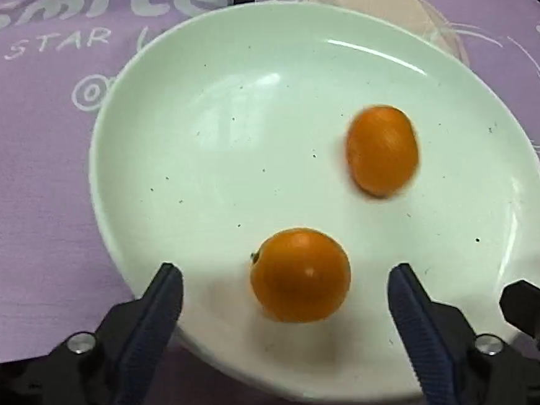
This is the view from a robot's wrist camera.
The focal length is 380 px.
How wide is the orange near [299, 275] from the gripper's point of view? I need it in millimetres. 38
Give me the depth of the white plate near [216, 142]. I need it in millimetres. 207
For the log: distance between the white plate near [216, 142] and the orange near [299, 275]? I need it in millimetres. 101
